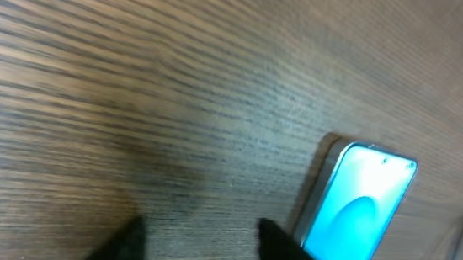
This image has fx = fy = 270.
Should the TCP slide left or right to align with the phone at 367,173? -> right
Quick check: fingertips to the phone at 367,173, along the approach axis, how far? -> 1.7 inches
